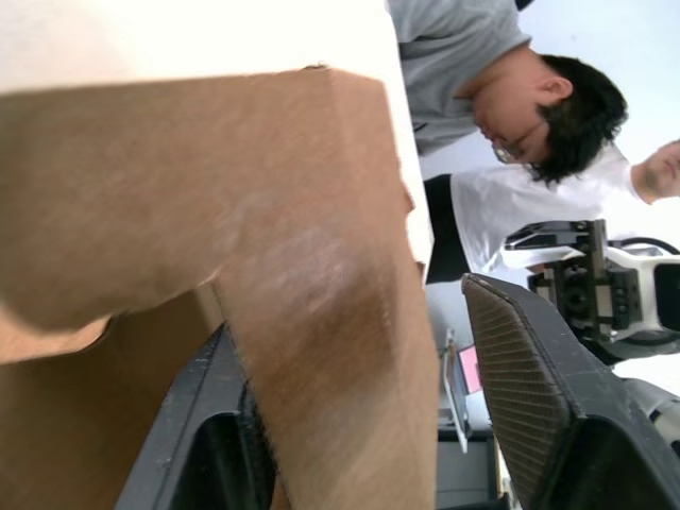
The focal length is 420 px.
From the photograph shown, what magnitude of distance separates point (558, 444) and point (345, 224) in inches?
1.78

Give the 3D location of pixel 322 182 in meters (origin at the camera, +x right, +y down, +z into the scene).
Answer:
(-0.003, -0.011, 0.067)

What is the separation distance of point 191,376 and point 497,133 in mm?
920

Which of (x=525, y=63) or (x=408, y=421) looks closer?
(x=408, y=421)

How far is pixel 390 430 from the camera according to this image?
8.5 centimetres

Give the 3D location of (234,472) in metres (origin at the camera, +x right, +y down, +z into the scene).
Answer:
(-0.016, 0.033, 0.062)

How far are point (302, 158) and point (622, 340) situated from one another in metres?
0.264

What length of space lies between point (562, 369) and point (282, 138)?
0.053 metres

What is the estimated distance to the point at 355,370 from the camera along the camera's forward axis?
0.235 ft

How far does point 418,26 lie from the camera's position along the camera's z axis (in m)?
0.740

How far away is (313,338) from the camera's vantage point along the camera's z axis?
6.6cm

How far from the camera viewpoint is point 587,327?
25.4 centimetres

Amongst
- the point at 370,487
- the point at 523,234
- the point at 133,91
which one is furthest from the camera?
the point at 523,234

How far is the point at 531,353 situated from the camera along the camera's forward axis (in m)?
0.065

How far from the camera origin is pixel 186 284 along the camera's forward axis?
52mm

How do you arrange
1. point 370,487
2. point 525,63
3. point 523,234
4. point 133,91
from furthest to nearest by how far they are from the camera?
1. point 525,63
2. point 523,234
3. point 370,487
4. point 133,91

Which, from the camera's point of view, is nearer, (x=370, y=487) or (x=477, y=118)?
(x=370, y=487)

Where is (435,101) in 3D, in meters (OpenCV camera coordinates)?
(0.200, -0.318, 0.876)

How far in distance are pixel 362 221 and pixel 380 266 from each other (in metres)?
0.013

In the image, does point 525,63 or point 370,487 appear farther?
point 525,63

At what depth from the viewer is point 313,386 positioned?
6.6 cm

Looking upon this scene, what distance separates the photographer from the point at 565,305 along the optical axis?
26.0cm

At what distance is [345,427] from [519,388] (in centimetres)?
2.9
